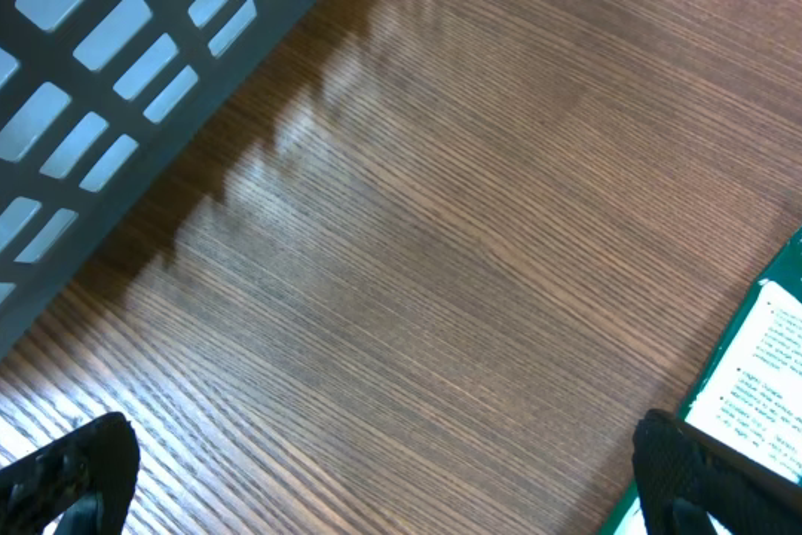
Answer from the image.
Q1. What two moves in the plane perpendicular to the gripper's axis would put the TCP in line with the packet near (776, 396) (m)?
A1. 0.165 right; 0.066 down

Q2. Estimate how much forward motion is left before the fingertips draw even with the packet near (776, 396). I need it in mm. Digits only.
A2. 88

